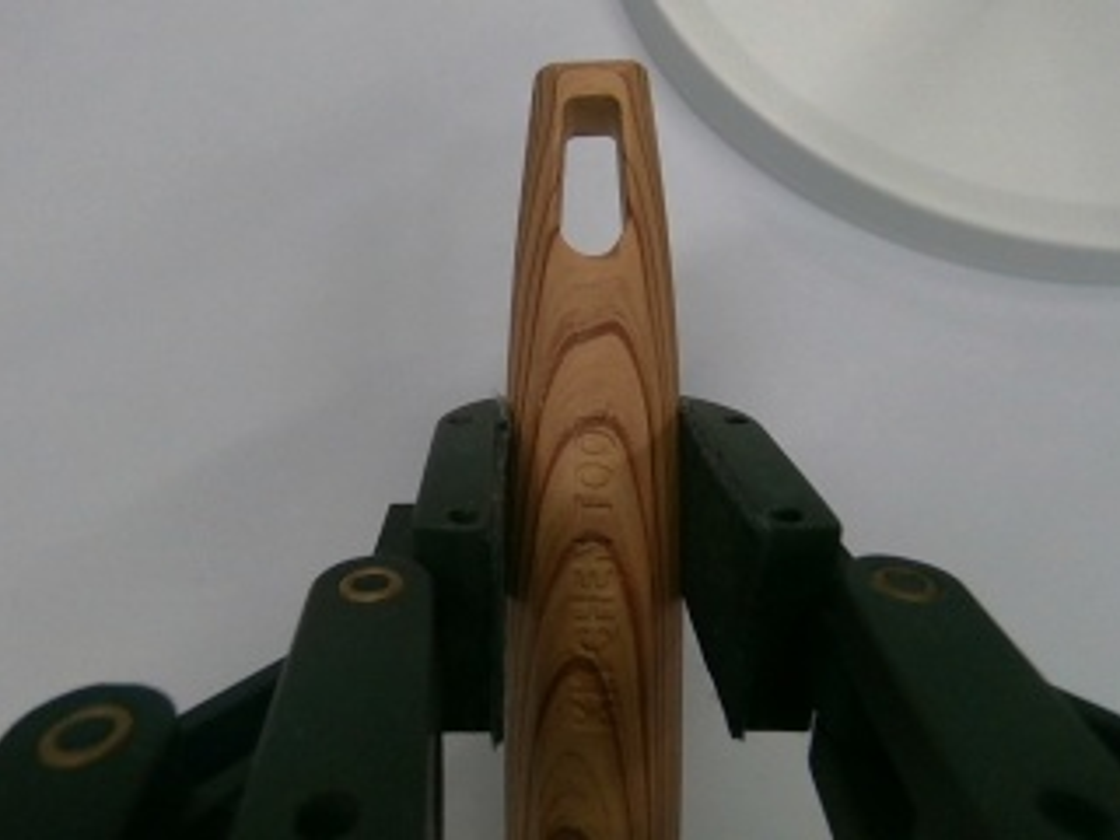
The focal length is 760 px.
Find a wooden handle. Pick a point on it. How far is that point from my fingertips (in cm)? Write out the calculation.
Where the fingertips would meet: pixel (576, 470), depth ≈ 11.4 cm
Wooden handle: pixel (596, 586), depth ≈ 8.8 cm
Ahead = object depth - fingertip depth = 8.8 - 11.4 = -2.6 cm
Right of the fingertips ≈ 0.0 cm
Down from the fingertips ≈ 1.2 cm
Distance = √(ahead² + right² + down²) = √((-2.6)² + 0.0² + 1.2²) = 2.9 cm
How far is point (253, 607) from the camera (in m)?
0.138
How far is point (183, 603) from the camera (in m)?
0.138
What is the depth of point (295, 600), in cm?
13.8
